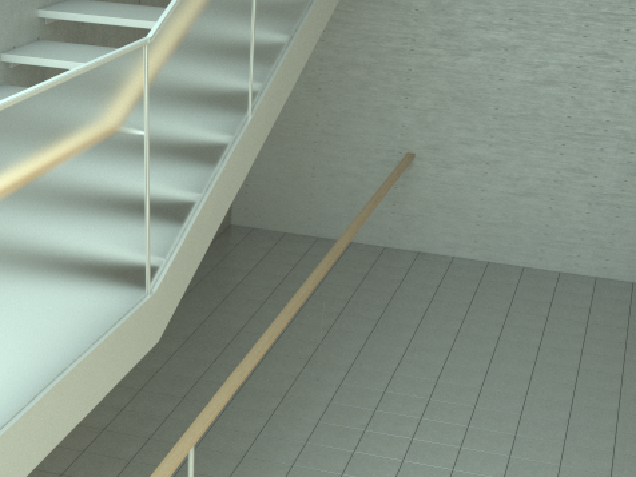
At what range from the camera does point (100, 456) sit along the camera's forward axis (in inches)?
278

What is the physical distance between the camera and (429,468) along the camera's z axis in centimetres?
721

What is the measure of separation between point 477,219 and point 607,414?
319 cm

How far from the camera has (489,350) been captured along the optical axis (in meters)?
9.07

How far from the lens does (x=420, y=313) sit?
31.9 ft

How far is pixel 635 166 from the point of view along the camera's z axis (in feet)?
34.5

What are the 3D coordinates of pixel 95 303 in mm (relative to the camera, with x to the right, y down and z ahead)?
(-870, 243, 4568)

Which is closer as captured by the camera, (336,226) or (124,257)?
(124,257)

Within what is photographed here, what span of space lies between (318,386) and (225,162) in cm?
270

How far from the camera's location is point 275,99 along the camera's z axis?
669cm

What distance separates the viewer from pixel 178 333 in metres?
8.99

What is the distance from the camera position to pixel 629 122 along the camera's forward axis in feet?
34.3

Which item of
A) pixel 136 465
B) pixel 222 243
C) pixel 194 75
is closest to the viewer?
pixel 194 75

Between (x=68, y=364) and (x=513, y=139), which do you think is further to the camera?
(x=513, y=139)

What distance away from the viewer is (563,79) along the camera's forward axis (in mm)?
10490

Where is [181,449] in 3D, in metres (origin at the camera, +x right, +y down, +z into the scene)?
(-0.65, 0.97, 5.44)

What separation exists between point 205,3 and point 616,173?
5.97 meters

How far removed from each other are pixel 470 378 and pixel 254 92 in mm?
3148

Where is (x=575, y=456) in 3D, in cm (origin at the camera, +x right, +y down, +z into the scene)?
(169, 138, 750)

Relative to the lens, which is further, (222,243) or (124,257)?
(222,243)

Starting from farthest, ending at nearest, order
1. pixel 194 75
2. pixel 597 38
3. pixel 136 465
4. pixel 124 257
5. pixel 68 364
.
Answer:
pixel 597 38 → pixel 136 465 → pixel 194 75 → pixel 124 257 → pixel 68 364

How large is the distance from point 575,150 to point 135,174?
255 inches

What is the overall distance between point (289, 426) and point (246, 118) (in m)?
2.25
